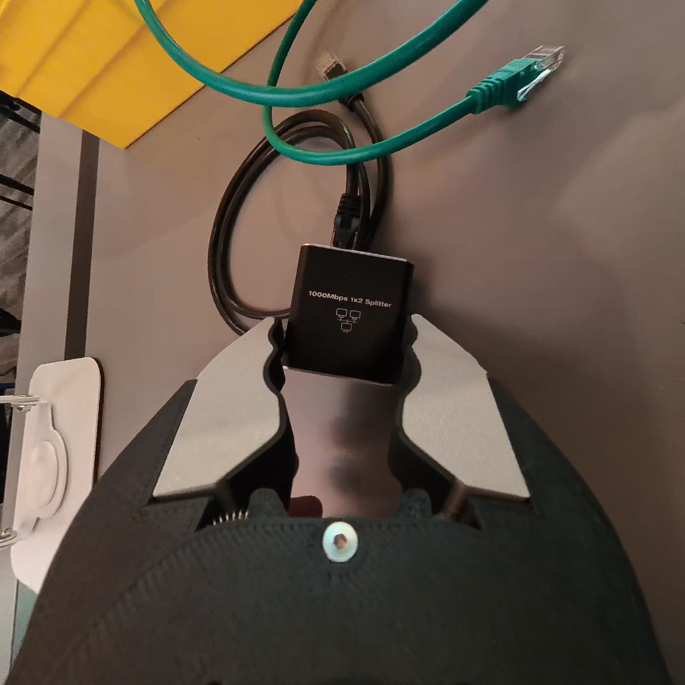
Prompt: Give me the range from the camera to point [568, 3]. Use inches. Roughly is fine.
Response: 5 in, roughly.

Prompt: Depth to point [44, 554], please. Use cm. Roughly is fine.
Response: 28 cm, roughly.

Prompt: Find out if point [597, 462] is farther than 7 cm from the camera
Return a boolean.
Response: true

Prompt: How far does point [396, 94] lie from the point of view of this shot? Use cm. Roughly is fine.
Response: Close to 16 cm.

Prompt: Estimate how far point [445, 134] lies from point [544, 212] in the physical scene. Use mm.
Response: I'd say 65 mm.

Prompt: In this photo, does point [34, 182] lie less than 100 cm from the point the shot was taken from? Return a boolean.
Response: false

